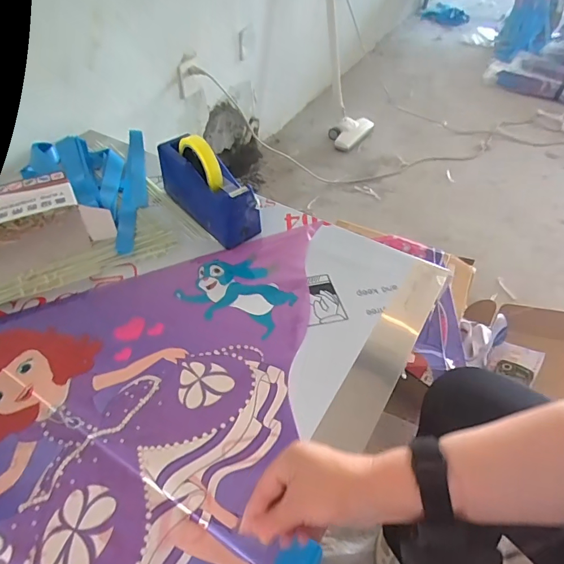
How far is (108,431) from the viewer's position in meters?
0.497

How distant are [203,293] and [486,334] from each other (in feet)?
2.635

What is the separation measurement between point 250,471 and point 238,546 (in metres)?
0.073

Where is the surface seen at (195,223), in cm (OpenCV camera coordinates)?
(-14.5, -9.7, 72.4)

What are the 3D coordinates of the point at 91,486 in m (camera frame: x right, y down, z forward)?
(-0.199, 0.214, 0.454)

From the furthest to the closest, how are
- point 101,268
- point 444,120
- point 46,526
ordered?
point 444,120
point 101,268
point 46,526

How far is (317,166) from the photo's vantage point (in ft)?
4.906

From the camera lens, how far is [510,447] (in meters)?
0.337

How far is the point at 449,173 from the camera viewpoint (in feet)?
5.035

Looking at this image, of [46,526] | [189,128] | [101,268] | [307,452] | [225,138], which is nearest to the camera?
[307,452]

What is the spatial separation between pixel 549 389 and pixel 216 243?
0.904 metres

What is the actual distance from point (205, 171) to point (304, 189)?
86.6 centimetres

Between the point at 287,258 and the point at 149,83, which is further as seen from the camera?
the point at 149,83

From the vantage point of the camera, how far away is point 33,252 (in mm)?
670

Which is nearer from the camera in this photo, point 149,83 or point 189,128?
point 149,83

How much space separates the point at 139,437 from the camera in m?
0.492

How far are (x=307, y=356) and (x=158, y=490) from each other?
0.232m

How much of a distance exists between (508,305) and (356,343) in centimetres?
73.1

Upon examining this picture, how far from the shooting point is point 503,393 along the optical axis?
53.3 centimetres

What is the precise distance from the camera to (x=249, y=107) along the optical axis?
1.444m

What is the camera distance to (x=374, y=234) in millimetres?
1145

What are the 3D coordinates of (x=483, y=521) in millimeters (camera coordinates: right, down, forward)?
(156, 185, 337)

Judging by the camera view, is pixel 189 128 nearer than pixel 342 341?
No
